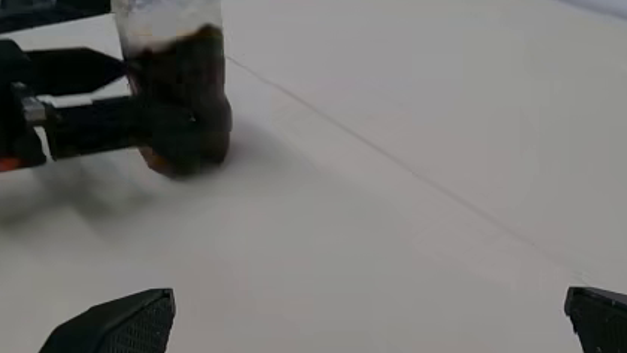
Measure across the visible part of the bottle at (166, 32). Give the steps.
Actual size ≈ 5.4 cm
Opposite edges: (121, 37), (222, 28)
Apparent size = √((222 - 121)² + (37 - 28)²) = 101 px
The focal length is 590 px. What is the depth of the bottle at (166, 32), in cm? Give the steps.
Distance from the camera = focal length × actual size / apparent size = 590 × 5.4 / 101 = 31.5 cm
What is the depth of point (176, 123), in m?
0.329
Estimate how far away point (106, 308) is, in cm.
8.8
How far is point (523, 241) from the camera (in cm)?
30.8
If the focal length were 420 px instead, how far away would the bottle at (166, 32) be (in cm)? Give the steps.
Distance from the camera = focal length × actual size / apparent size = 420 × 5.4 / 101 = 22.5 cm
